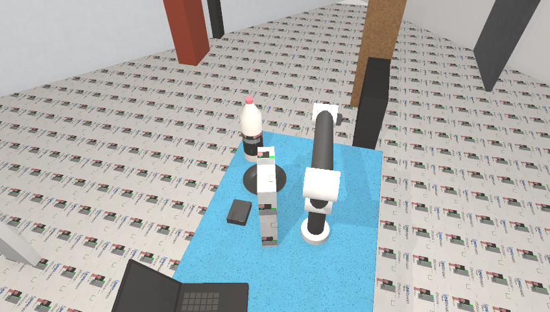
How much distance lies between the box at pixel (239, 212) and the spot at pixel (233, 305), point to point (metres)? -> 0.33
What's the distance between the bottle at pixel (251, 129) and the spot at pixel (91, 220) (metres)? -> 1.69
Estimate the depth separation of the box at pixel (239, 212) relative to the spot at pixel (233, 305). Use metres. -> 0.22
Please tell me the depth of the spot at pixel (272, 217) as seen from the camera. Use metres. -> 1.02
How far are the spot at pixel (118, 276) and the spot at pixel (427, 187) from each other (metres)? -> 2.25
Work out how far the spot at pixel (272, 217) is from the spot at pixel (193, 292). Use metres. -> 0.35
